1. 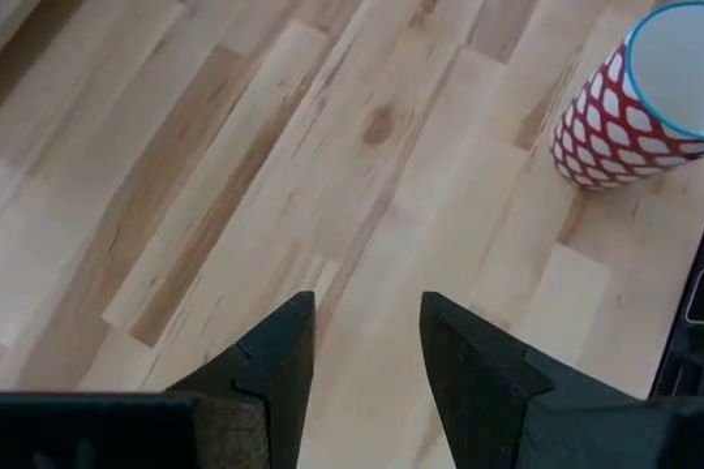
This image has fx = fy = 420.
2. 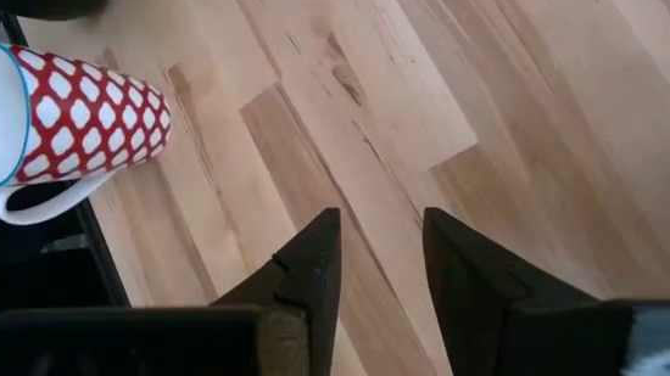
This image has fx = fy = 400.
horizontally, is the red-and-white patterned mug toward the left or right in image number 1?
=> Right.
